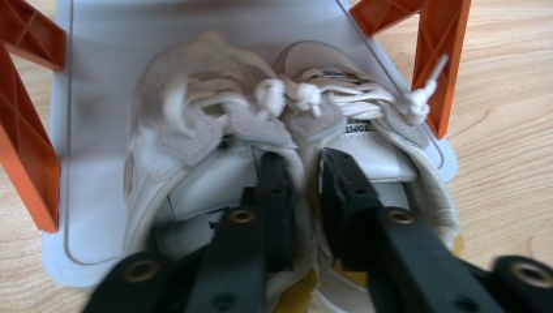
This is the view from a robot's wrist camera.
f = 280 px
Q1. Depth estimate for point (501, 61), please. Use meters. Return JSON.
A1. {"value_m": 0.270}

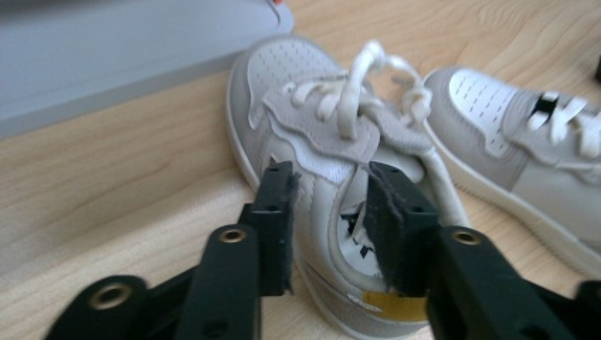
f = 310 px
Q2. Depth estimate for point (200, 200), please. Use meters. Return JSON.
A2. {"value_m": 0.158}

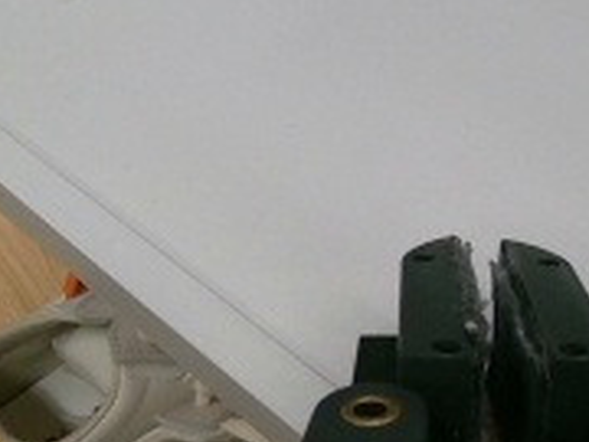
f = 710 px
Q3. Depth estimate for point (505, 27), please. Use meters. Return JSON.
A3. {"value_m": 0.180}

